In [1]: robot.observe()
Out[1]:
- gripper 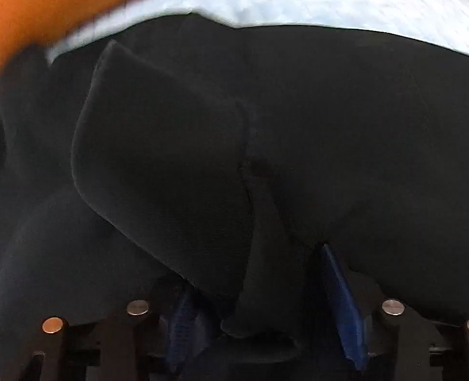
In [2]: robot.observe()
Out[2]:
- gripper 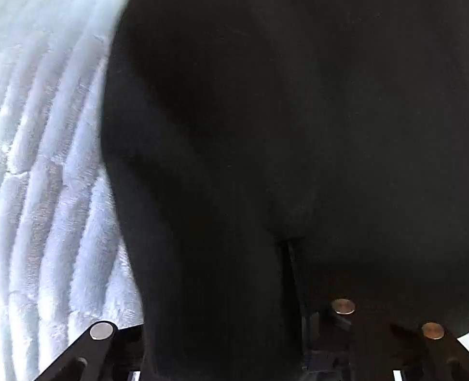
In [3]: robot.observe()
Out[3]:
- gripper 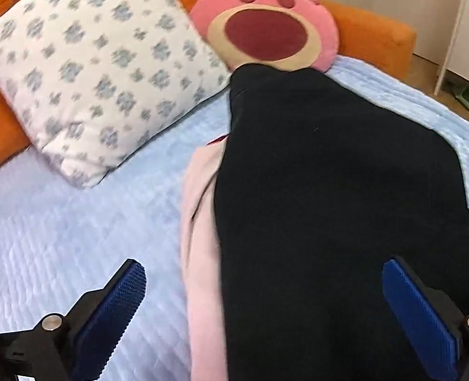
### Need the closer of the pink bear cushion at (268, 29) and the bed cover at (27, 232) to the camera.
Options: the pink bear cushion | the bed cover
the bed cover

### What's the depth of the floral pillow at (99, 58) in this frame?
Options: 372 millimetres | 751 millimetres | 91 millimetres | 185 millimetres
372 millimetres

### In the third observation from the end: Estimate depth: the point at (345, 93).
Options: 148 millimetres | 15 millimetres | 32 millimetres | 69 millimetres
148 millimetres

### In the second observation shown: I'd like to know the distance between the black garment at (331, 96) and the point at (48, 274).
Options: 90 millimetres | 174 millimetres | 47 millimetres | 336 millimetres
174 millimetres

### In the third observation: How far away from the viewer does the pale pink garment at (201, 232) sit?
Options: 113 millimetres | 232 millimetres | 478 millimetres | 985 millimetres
232 millimetres

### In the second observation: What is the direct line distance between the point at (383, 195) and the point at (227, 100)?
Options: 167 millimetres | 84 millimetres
84 millimetres

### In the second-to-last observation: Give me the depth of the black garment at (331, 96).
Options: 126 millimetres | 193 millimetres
126 millimetres

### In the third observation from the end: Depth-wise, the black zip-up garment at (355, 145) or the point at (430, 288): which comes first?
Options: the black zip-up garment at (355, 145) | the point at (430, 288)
the point at (430, 288)

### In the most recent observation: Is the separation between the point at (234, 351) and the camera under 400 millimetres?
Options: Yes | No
Yes

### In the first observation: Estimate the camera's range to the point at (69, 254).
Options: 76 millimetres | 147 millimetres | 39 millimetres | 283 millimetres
147 millimetres

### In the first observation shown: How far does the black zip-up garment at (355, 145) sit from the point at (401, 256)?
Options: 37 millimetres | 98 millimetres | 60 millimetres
60 millimetres

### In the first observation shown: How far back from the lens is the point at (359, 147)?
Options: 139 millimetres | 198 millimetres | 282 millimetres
139 millimetres

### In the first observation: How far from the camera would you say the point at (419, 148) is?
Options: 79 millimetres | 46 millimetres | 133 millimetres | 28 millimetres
133 millimetres

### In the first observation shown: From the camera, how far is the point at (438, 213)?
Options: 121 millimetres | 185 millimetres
121 millimetres

